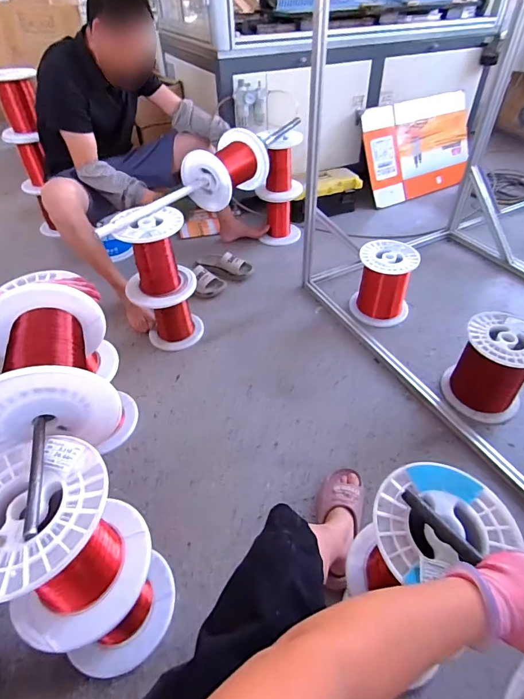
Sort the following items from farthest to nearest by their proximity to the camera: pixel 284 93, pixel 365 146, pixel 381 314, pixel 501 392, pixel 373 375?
pixel 365 146, pixel 284 93, pixel 381 314, pixel 373 375, pixel 501 392

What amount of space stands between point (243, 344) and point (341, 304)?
402mm

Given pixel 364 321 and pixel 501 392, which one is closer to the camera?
pixel 501 392

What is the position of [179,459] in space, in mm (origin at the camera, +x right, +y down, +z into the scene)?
(-215, 284, 1042)

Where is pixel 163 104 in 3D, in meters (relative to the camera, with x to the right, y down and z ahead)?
(-0.368, -0.915, 1.366)

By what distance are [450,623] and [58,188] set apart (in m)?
1.292

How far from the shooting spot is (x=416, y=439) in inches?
41.22

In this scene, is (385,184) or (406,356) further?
(385,184)

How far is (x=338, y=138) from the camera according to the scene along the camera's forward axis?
185.4 cm

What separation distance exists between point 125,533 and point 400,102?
2141 mm

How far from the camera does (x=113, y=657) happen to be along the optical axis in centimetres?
76.6

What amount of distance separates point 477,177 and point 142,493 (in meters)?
1.634

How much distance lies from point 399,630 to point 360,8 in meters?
2.119

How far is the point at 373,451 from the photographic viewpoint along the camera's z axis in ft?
3.386

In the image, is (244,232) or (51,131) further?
(244,232)

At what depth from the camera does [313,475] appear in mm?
967

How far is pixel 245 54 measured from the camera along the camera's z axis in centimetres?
141.9

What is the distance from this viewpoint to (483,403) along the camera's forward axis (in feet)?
3.459

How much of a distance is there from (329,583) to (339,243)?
1.071 metres

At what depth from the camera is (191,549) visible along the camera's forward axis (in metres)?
0.889

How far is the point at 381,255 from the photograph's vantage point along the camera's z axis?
125.8cm

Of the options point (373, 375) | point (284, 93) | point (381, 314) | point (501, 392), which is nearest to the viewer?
point (501, 392)

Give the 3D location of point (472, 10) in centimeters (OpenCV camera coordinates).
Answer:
(106.4, -171.8, 179.5)
